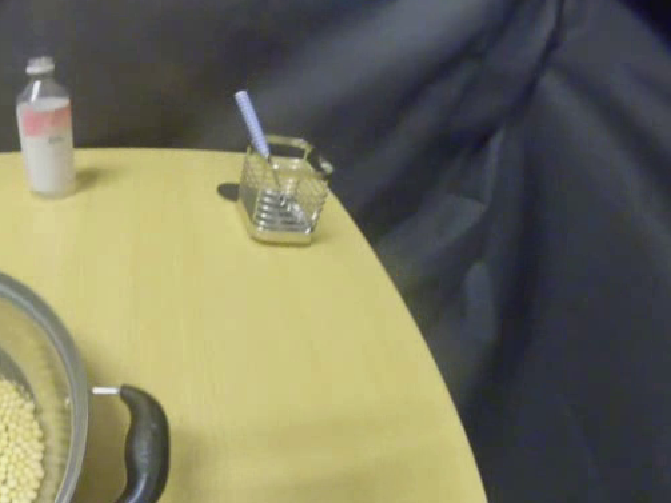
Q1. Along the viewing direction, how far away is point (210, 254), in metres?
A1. 0.344 metres

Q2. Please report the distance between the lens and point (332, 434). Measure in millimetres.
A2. 232 millimetres

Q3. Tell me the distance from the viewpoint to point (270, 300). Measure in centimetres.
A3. 31.5 centimetres

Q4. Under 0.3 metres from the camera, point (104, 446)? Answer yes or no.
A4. yes

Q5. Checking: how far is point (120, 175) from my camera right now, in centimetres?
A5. 43.1 centimetres

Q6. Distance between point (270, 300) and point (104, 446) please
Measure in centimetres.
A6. 17.1 centimetres

